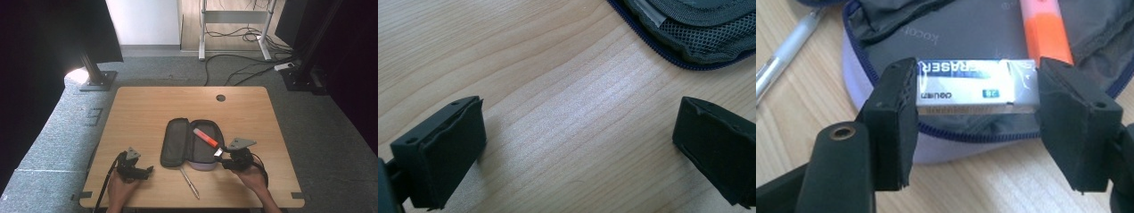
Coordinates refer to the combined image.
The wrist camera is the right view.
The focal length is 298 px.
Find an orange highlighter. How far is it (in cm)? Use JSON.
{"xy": [1041, 3], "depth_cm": 19.8}
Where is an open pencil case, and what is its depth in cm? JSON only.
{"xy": [1099, 3], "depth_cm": 21.5}
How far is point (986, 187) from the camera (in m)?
0.16
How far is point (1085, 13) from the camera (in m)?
0.21
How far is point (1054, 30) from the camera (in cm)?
18.2
